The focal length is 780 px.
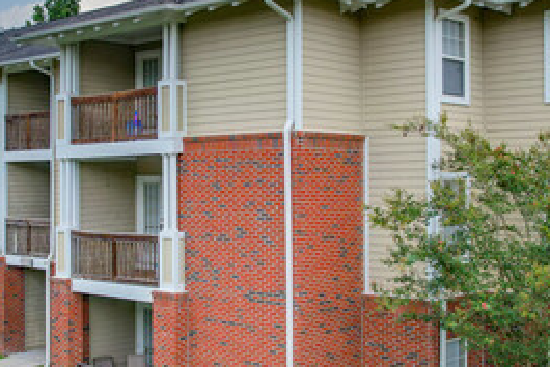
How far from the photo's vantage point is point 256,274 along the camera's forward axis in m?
12.9

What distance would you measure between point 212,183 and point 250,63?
7.09 ft

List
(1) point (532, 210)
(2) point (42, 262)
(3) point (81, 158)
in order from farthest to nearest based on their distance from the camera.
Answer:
(2) point (42, 262)
(3) point (81, 158)
(1) point (532, 210)

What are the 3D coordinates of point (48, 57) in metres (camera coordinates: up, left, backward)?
(3.00, 5.39, -18.37)

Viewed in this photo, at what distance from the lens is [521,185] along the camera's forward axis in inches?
439

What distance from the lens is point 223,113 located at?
13.5 metres

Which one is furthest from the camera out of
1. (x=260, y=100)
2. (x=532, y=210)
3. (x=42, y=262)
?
(x=42, y=262)

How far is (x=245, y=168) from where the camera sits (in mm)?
13119

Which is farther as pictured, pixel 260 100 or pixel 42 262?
pixel 42 262

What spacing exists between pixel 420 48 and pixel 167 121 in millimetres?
4548

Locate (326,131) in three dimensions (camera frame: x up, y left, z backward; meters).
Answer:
(0.86, -0.84, -13.08)

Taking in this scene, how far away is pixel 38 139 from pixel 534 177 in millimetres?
12667

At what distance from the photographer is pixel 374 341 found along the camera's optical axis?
13.2m

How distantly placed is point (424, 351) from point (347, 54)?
5101 millimetres

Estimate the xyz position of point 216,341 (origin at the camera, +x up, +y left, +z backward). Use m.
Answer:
(-2.70, 1.01, -13.36)

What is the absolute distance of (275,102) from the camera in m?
12.9

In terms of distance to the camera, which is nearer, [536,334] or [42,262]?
[536,334]

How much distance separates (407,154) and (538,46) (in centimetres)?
296

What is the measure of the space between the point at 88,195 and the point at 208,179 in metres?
3.88

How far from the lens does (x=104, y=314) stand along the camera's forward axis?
16627 millimetres

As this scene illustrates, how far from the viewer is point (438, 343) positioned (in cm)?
1276

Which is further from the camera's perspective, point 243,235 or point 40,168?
point 40,168

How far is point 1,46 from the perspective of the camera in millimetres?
22703
